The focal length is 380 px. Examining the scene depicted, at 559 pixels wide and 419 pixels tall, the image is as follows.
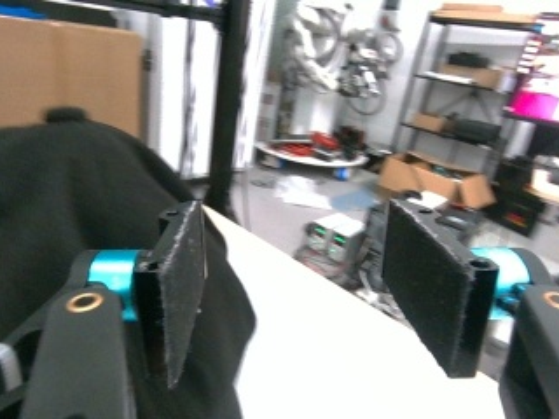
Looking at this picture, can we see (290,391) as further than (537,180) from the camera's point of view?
No

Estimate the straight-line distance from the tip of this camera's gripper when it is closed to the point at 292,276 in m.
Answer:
0.449

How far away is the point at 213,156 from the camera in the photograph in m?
1.450

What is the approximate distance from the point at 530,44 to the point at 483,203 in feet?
4.111

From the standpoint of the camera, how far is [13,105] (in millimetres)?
1439

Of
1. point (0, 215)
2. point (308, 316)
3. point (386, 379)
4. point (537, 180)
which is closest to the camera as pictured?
point (0, 215)

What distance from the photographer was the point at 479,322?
0.238 feet

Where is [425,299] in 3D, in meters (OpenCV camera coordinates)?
(0.032, 0.020, 0.085)

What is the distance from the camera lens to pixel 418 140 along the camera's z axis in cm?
316.8

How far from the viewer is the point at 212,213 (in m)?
0.704

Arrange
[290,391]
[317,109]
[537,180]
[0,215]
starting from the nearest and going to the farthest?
[0,215], [290,391], [537,180], [317,109]

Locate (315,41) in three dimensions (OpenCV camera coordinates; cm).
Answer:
(25.4, -121.9, 275.9)

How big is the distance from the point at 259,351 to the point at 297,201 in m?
2.033

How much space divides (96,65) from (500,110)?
264.5 cm

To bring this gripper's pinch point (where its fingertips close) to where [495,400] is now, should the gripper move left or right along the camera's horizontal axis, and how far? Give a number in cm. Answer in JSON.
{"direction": "right", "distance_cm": 22.1}

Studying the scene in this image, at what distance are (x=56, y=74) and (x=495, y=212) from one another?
8.671 feet

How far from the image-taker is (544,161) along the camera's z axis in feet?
4.894

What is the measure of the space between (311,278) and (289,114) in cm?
268.0

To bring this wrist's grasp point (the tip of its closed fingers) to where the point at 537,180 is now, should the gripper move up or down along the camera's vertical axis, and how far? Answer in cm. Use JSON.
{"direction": "up", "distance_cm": 10.0}

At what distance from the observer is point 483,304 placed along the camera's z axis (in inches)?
2.81

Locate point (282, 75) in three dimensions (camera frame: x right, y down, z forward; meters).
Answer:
(0.016, -1.054, 2.999)

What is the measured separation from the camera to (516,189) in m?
2.483

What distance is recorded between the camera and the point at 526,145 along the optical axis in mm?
2661

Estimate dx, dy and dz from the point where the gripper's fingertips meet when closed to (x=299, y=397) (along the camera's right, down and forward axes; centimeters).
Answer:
(1.7, 17.5, 25.4)

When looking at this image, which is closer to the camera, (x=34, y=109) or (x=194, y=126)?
(x=194, y=126)

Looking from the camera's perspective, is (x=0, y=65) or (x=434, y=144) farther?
(x=434, y=144)

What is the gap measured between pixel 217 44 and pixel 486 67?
7.329 feet
